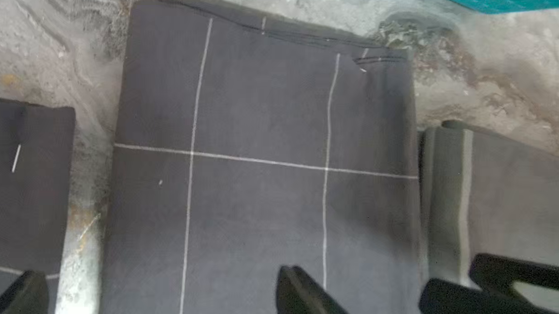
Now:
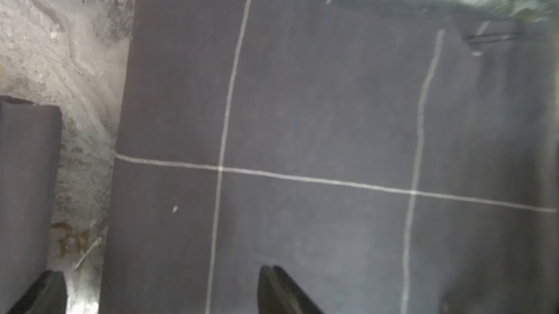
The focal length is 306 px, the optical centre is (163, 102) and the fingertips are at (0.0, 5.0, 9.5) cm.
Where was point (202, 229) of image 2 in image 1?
[180, 198]
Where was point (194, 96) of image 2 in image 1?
[170, 101]
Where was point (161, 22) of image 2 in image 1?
[144, 46]
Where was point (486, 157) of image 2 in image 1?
[373, 143]
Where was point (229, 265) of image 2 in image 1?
[200, 225]
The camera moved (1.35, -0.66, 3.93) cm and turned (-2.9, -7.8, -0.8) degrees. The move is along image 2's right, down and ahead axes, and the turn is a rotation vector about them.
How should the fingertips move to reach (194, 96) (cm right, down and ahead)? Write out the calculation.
Same point in image 1: (170, 101)
Lens distortion: small
With the camera's turn undone = (170, 101) rotated by (2.9, 7.8, 0.8) degrees = (212, 86)
Disparity in x = 212 − 194 = 18 px
Pixels from centre = 212 − 163 = 49 px
Depth = (focal length × move right − pixels from centre × move ahead) ÷ disparity = (306 × 1.35 − 49 × 3.93) ÷ 18 = (413.1 − 192.57) ÷ 18 = 220.53 ÷ 18 = 12.3 cm
Right of the camera = (x − centre x) × depth ÷ focal length = (194 − 163) × 12.3 ÷ 306 = 1.2 cm
Down from the camera = (y − centre y) × depth ÷ focal length = (96 − 102) × 12.3 ÷ 306 = -0.2 cm
From the fingertips = (right, down, depth) − fingertips = (1.2, -0.2, 12.3) − (0.0, 5.0, 9.5) = (1.2, -5.2, 2.8) cm
Would the fingertips close on that exact spot? no
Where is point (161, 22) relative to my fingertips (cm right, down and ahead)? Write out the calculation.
Same point in image 1: (144, 46)
Lens distortion: small
With the camera's turn undone = (144, 46) rotated by (2.9, 7.8, 0.8) degrees = (187, 30)
Disparity in x = 187 − 161 = 26 px
Pixels from centre = 187 − 163 = 24 px
Depth = (focal length × move right − pixels from centre × move ahead) ÷ disparity = (306 × 1.35 − 24 × 3.93) ÷ 26 = (413.1 − 94.32) ÷ 26 = 318.78 ÷ 26 = 12.3 cm
Right of the camera ≈ -0.1 cm
Down from the camera ≈ -3.0 cm
From the fingertips = (right, down, depth) − fingertips = (-0.1, -3.0, 12.3) − (0.0, 5.0, 9.5) = (-0.1, -8.0, 2.8) cm
Would the fingertips close on that exact spot? no
